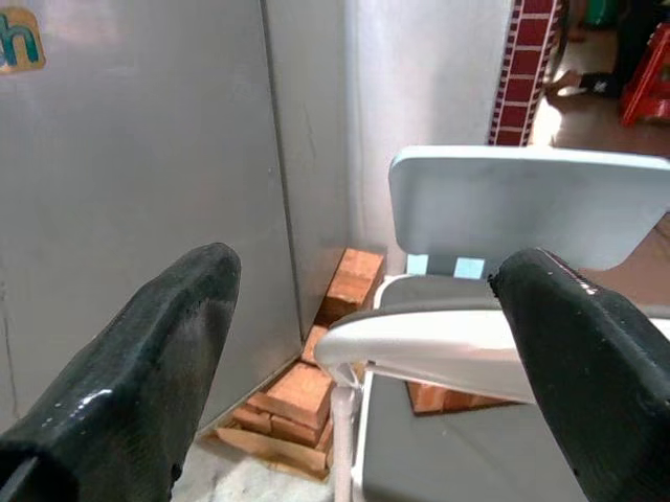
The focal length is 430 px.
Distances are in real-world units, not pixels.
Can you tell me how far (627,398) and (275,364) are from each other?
2.602 ft

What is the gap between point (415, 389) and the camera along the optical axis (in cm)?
46.1

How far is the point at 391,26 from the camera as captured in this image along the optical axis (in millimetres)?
836

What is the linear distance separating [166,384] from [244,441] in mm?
855

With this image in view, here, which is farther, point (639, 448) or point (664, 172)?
point (664, 172)

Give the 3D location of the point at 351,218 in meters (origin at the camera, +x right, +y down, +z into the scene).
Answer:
(0.042, -0.073, 1.137)

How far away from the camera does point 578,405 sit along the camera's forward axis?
72mm

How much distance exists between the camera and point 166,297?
72 mm

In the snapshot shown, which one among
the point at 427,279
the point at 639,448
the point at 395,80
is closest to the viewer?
the point at 639,448

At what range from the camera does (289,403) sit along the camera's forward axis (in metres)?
0.745

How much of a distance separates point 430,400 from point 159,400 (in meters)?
0.436

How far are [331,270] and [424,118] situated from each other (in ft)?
1.321

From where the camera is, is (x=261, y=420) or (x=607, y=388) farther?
(x=261, y=420)

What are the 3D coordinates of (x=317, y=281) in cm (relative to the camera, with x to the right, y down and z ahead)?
(-3.9, 8.0, 93.4)

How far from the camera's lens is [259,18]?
0.564m

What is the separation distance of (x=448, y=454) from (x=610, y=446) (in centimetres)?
43.2

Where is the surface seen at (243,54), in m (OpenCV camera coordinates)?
(-0.122, -0.253, 0.562)

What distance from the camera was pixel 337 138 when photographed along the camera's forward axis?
3.064 feet

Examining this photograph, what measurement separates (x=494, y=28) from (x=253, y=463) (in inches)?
37.77

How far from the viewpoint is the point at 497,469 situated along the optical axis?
1.413 feet

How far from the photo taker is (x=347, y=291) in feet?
3.313

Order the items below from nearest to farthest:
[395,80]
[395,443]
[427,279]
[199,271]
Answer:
[199,271]
[395,443]
[427,279]
[395,80]

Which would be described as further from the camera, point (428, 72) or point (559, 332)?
point (428, 72)
